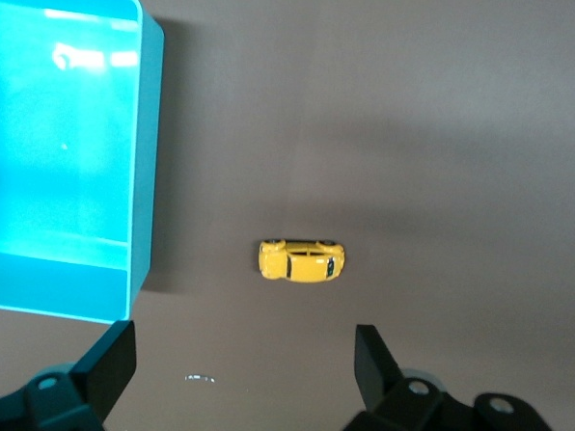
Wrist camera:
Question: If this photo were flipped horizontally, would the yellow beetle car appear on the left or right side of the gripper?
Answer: left

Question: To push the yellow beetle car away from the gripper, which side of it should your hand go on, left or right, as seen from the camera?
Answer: left

